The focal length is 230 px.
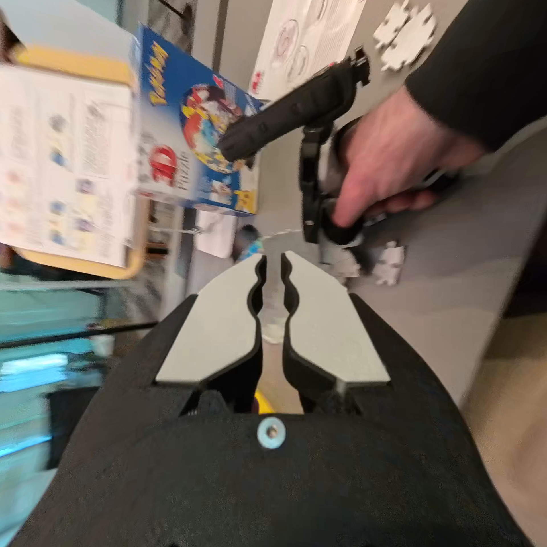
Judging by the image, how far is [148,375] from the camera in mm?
64

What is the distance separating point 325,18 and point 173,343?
1.440 ft

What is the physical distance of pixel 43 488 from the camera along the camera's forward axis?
370.7 centimetres

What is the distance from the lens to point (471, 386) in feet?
0.660

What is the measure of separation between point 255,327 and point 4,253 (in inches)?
70.53

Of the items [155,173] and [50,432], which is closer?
[155,173]

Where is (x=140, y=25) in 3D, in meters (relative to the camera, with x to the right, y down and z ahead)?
(-0.158, -0.294, 0.272)

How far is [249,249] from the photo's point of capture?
9.08 inches

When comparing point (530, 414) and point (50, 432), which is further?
point (50, 432)

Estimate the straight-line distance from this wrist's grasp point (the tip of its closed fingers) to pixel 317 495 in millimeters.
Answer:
114

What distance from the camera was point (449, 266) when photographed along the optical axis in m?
0.206

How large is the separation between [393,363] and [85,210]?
49.6cm

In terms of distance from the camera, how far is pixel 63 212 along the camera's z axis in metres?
0.390

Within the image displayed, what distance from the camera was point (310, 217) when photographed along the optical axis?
8.12 inches

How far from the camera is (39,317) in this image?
4417 mm

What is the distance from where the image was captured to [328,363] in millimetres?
67

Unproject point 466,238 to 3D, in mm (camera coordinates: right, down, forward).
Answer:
(166, -30, 197)

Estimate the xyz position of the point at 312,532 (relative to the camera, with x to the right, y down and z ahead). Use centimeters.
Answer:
(0.6, 4.2, 3.7)

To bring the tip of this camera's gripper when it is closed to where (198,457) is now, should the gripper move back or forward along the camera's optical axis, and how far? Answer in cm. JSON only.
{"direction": "back", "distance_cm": 9.7}

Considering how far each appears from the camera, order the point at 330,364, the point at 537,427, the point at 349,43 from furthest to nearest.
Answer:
the point at 349,43 > the point at 537,427 > the point at 330,364

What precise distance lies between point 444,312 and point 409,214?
99 millimetres

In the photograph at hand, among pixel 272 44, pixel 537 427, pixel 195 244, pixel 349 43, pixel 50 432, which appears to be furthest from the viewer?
pixel 50 432

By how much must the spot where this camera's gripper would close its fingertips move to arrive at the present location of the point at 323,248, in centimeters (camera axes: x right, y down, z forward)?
(5.6, -1.8, 11.6)

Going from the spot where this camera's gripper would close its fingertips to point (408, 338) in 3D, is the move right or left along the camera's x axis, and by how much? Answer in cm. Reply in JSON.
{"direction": "right", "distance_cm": 13.5}

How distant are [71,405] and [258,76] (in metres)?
1.340

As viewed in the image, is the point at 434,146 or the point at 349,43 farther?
the point at 349,43

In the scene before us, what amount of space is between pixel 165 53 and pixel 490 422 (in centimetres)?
52.9
